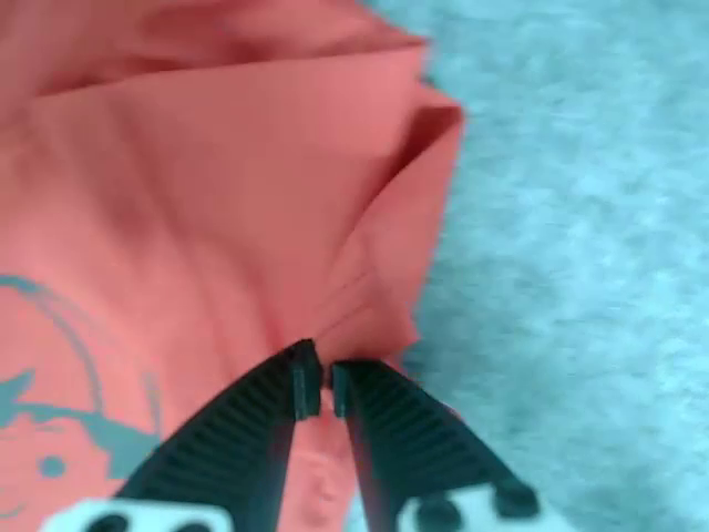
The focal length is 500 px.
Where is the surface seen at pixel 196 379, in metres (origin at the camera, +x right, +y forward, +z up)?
(-0.047, 0.149, -0.034)

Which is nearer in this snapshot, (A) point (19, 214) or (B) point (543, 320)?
(A) point (19, 214)

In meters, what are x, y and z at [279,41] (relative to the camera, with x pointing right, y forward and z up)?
(-0.018, 0.121, 0.054)

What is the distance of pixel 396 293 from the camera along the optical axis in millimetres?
133

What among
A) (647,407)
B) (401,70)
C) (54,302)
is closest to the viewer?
(401,70)

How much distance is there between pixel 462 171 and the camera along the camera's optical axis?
0.451ft

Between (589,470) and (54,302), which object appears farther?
(589,470)

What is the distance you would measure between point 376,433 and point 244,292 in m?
0.060

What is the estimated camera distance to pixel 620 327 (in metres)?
0.160

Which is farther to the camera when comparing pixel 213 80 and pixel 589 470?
pixel 589 470

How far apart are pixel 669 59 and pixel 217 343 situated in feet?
0.465

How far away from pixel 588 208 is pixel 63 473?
18.4 cm

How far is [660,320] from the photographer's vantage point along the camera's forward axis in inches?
6.28

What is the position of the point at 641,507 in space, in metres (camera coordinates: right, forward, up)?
(0.111, 0.193, -0.093)

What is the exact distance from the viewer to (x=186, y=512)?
74 millimetres

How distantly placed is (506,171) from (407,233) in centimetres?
3.5

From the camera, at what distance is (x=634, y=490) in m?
0.189

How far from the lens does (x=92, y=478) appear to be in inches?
6.48

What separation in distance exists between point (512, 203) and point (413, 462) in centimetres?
8.2

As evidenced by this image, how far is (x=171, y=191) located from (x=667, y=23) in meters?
0.132

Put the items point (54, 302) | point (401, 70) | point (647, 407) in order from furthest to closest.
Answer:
point (647, 407), point (54, 302), point (401, 70)

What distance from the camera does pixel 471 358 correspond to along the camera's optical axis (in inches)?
6.45

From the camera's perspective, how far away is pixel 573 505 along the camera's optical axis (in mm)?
191
